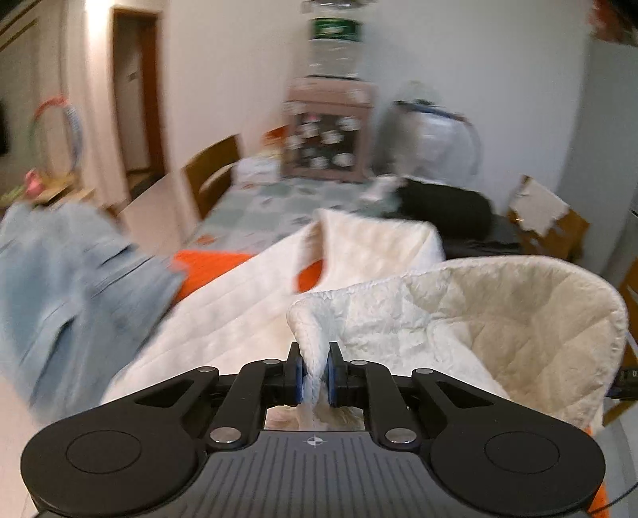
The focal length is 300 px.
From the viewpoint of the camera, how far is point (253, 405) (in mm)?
71

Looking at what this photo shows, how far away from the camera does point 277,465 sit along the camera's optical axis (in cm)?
4.9

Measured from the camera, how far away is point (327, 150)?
94.5cm

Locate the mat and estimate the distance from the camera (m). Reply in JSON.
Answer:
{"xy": [207, 267], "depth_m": 0.576}

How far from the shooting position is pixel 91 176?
7.019 ft

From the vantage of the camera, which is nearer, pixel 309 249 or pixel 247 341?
pixel 247 341

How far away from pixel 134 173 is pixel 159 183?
2.214 ft

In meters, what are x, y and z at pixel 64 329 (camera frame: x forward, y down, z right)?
(0.268, 0.083, -0.322)

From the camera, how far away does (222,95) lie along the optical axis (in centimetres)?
105.4

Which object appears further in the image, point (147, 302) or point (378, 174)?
point (378, 174)

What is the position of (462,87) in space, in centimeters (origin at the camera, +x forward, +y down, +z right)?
(94.7, -68.8, 56.6)

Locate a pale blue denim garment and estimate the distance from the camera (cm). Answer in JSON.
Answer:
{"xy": [71, 287], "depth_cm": 29.9}

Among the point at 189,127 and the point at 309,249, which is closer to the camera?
the point at 309,249

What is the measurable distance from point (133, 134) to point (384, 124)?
3.431m

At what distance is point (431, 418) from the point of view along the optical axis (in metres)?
0.070

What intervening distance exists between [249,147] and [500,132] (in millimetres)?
1069

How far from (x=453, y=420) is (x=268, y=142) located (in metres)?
1.094

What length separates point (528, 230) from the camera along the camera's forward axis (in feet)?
3.465

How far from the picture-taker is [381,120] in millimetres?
1064

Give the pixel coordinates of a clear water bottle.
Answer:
[334,36]
